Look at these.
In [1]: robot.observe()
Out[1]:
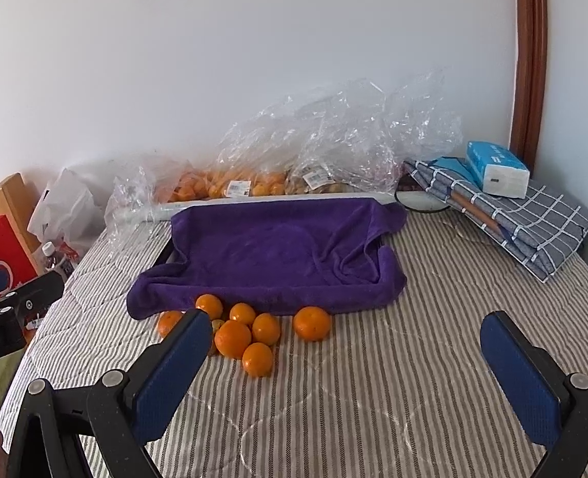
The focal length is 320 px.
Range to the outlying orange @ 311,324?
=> 33.2 centimetres
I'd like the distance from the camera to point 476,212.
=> 41.6 centimetres
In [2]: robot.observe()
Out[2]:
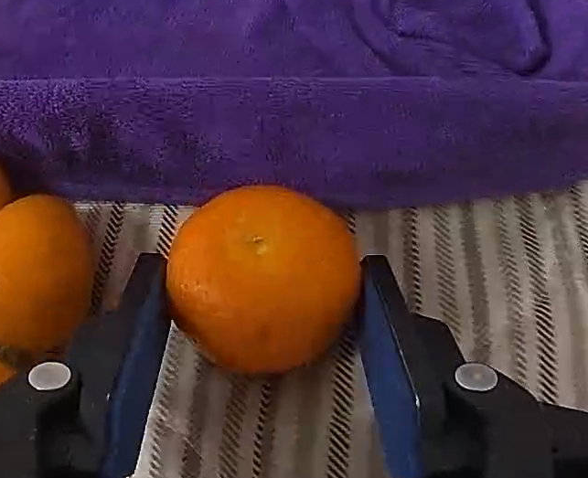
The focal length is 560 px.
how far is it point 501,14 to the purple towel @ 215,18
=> 9.7 centimetres
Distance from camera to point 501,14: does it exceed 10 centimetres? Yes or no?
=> yes
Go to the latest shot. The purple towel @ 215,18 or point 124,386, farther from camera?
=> the purple towel @ 215,18
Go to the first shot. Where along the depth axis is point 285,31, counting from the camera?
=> 53.1 centimetres
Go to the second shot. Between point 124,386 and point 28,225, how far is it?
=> 5.9 centimetres
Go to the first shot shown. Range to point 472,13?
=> 45.5 centimetres
